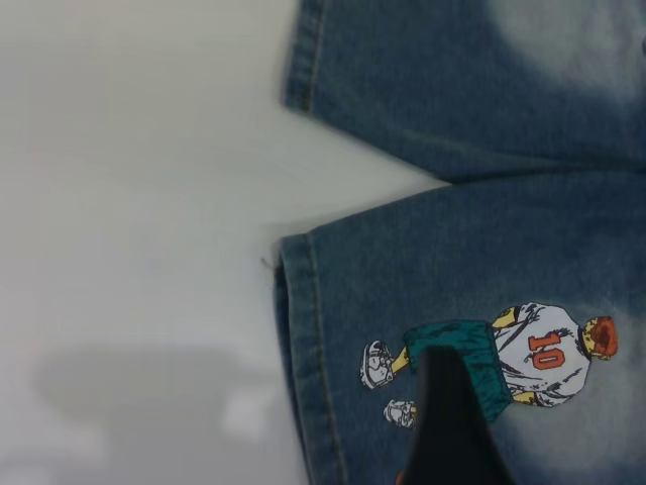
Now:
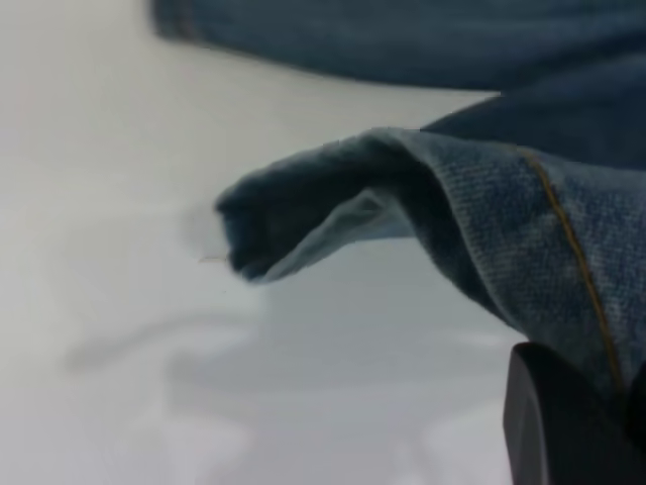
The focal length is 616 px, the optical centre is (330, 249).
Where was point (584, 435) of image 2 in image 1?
on the gripper
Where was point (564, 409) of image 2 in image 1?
on the gripper
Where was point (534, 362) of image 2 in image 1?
on the gripper
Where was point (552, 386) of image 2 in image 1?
on the gripper
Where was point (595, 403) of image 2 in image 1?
on the gripper
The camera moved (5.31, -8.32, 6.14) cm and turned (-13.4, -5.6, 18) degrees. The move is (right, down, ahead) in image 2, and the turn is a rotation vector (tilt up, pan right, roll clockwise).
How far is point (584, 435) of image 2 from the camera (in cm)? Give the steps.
In image 1: it moves with the camera, so can't triangulate
Depth by eye ≈ 9.3 cm
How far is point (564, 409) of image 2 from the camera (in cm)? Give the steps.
In image 1: it moves with the camera, so can't triangulate
Depth by eye ≈ 10.0 cm
